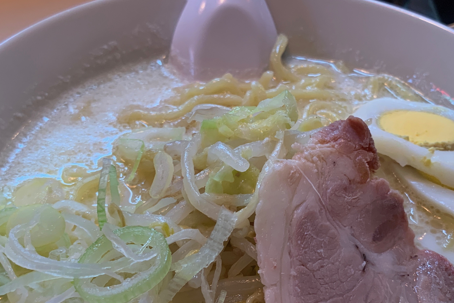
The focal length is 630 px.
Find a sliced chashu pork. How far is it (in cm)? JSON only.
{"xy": [361, 289], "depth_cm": 17.6}
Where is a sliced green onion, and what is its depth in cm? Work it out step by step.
Location: (134, 280)
Edge pixels: (83, 298), (165, 240)
Apparent span = sqrt((165 - 83)^2 + (298 - 240)^2) = 100 px
Actual span: about 2.6 cm
Distance from the camera = focal length * actual span / apparent span = 630 * 2.6 / 100 = 16.4 cm
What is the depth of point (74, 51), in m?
0.240
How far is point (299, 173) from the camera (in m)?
0.175
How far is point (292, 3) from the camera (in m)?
0.258
